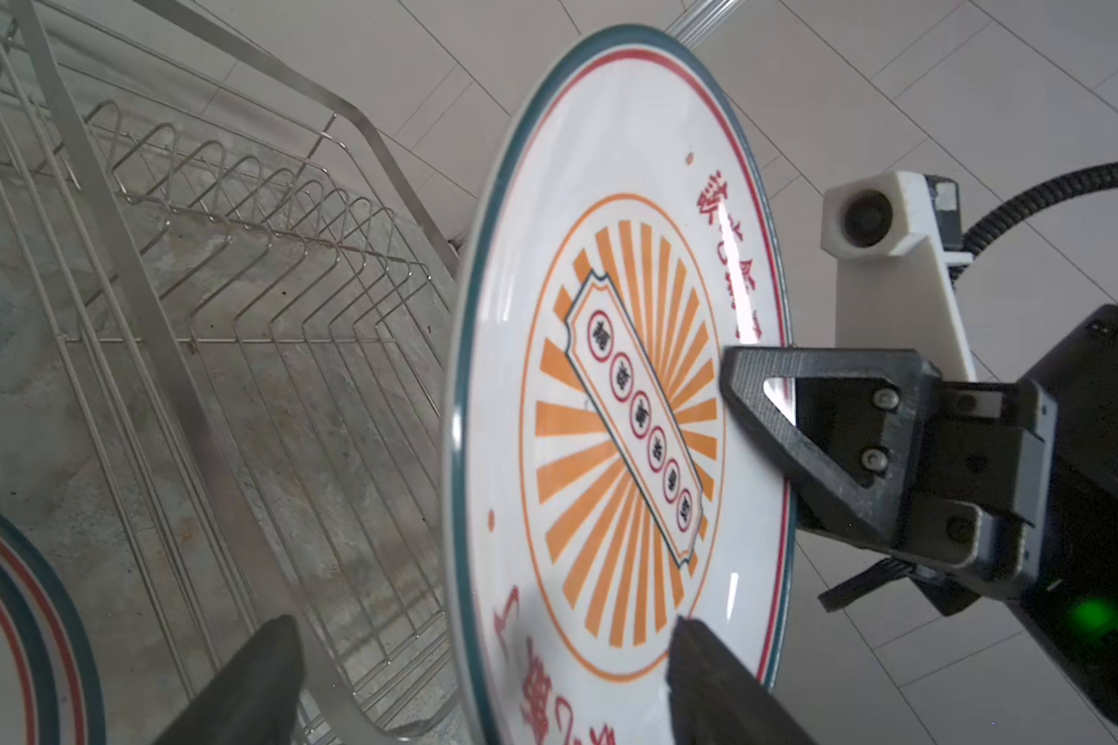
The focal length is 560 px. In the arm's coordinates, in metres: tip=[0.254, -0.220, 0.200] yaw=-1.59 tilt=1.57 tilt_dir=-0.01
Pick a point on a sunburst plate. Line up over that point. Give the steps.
Sunburst plate: pixel (618, 398)
Going straight down, the gripper lands at: (474, 651)
Error right in the picture ≈ 0.018 m
Error up in the picture ≈ 0.055 m
Picture right, in the arm's axes = (cos(yaw), sin(yaw)) = (cos(-1.59), sin(-1.59)) = (-0.019, -1.000)
Picture up, in the arm's axes = (-sin(yaw), cos(yaw)) = (1.000, -0.019)
Move = error right × picture right + error up × picture up = 0.018 × (-0.019, -1.000) + 0.055 × (1.000, -0.019) = (0.055, -0.019) m
Goal = tip + move = (0.254, -0.220) + (0.055, -0.019) = (0.309, -0.239) m
Length of the move = √(0.055² + (-0.019)²) = 0.058 m
Already lined up (within 0.02 m)? 0.058 ≥ 0.02, so no
